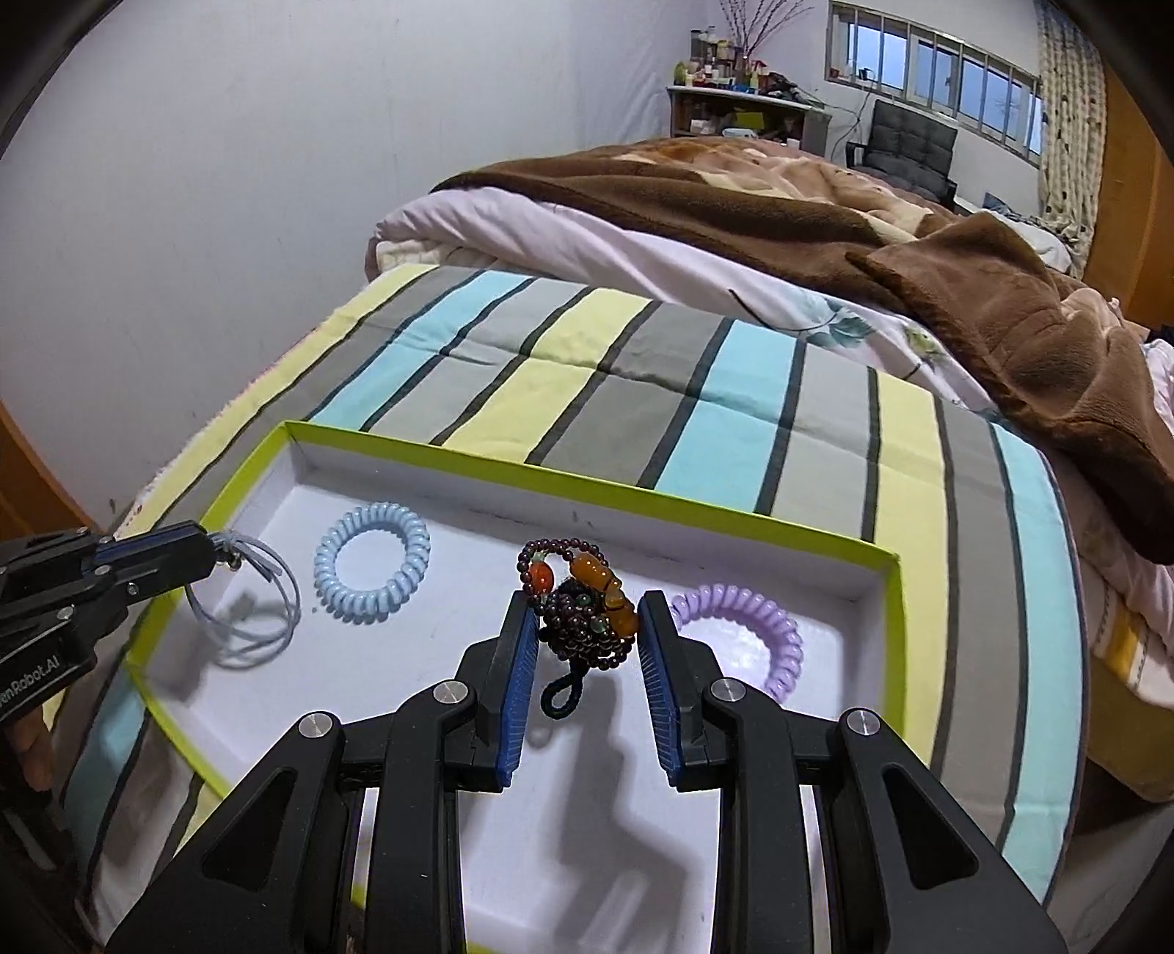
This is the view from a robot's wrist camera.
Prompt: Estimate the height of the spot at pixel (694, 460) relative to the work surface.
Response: ~0 inches

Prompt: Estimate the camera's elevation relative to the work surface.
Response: ~6 inches

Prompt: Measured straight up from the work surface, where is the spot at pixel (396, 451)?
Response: ~1 inch

